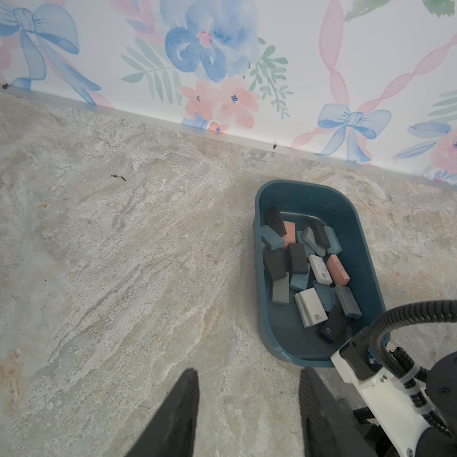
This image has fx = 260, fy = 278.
Looking at the image, how far left or right of the fingertips is the blue eraser located at (274, 242)? Give it in cm. A rough figure will do. Don't use digits.

four centimetres right

State the lateral offset of the white eraser located at (323, 277) with respect to the gripper tips. Give it in cm. A rough figure will do. Don't use digits.

eleven centimetres right

Work out how far the blue eraser located at (274, 242) is from the camera's viewpoint. Give it in cm. A rough figure will do. Don't use digits.

thirty-eight centimetres

Does reaching the dark eraser located at (298, 254) mean moving the hand left or right?

right

